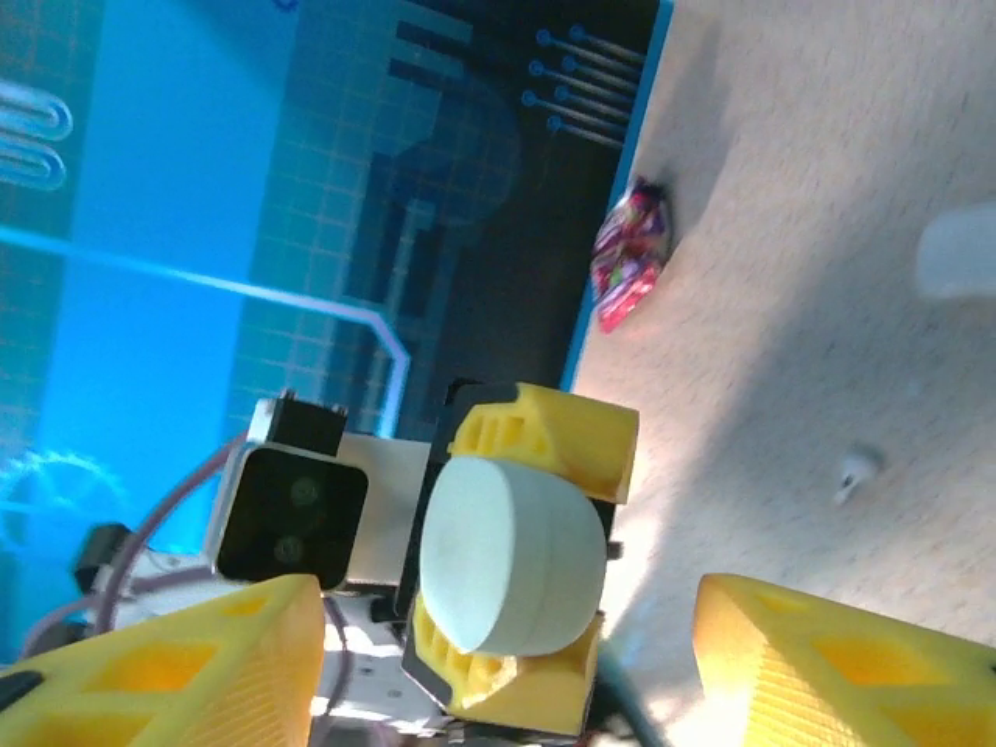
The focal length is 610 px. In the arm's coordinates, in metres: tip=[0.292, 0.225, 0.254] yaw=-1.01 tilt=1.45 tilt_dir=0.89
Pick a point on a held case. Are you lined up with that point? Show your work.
Held case: pixel (514, 553)
Spot straight below the gripper: right of the image
Error right in the image ≈ -0.012 m
Error up in the image ≈ 0.016 m
Image right, in the arm's axes = (cos(yaw), sin(yaw)) = (cos(-1.01), sin(-1.01)) = (0.532, -0.847)
Image up, in the arm's axes = (-sin(yaw), cos(yaw)) = (0.847, 0.532)
Move = error right * image right + error up * image up = -0.012 * (0.532, -0.847) + 0.016 * (0.847, 0.532) = (0.007, 0.019) m
Target = tip + move = (0.292, 0.225) + (0.007, 0.019) = (0.299, 0.244) m
Distance to move = sqrt(0.007^2 + 0.019^2) = 0.02025 m
Lined up (within 0.02 m)? 0.02025 >= 0.02, so no
